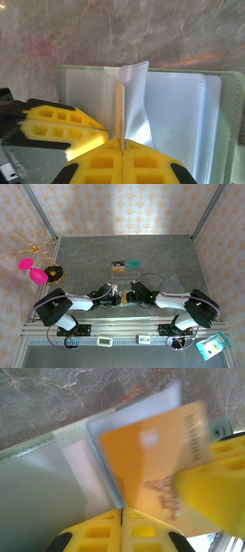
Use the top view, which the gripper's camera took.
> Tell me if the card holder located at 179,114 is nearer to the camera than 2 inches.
Nope.
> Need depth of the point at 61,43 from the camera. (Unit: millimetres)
184 millimetres.
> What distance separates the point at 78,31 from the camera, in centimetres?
17 centimetres.
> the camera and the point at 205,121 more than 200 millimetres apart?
Nope.
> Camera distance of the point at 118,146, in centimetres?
8 centimetres.
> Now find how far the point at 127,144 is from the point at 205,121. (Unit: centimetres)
5 centimetres.
